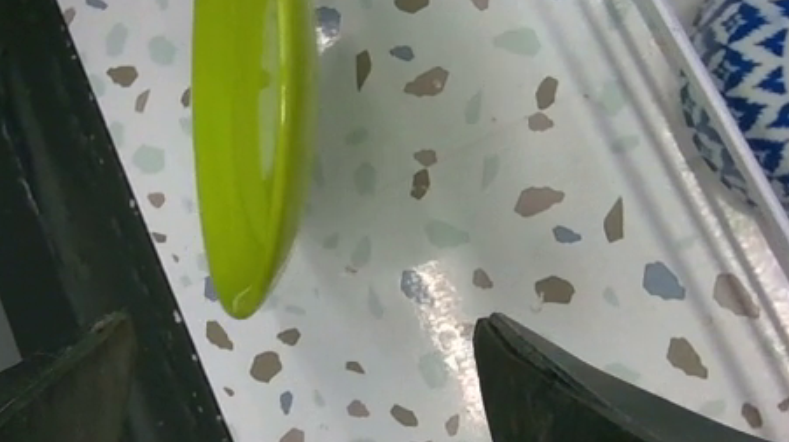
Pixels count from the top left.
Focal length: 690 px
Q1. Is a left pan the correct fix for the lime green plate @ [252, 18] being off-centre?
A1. yes

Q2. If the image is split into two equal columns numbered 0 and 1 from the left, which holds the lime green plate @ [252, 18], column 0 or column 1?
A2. column 0

